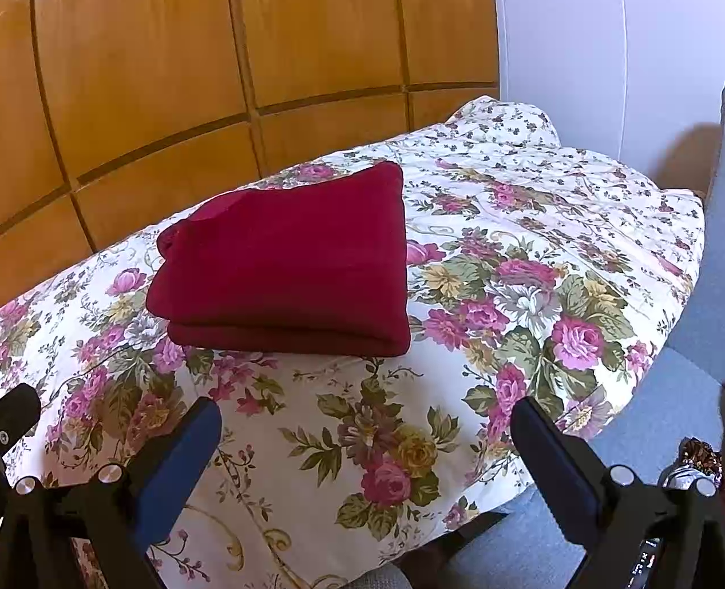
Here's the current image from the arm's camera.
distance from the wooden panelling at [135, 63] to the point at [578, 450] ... 72.9cm
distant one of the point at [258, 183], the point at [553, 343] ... the point at [258, 183]
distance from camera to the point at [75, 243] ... 51.1cm
